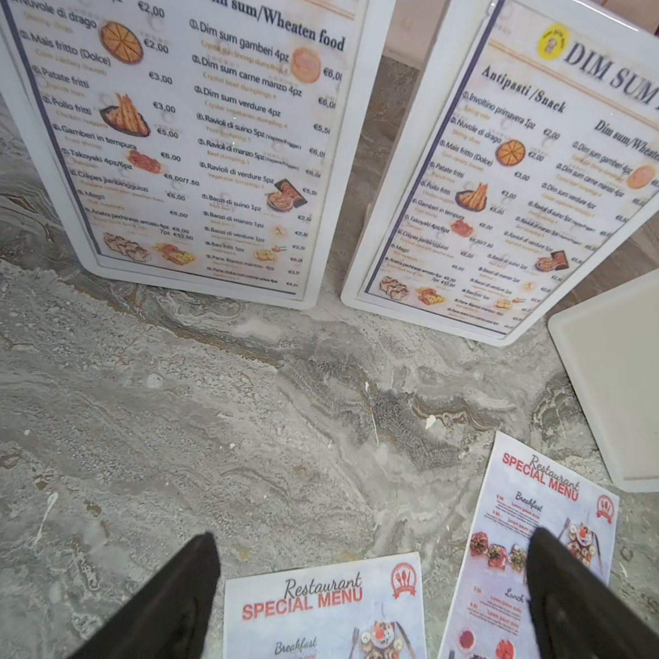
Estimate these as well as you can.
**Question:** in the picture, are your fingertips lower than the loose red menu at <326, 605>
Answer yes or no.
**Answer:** No

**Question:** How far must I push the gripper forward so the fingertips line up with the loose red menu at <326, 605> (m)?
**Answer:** Approximately 0.087 metres

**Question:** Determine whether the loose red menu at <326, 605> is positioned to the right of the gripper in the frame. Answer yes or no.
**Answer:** No

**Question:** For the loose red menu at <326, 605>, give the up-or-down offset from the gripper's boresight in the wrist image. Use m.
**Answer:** Down: 0.183 metres

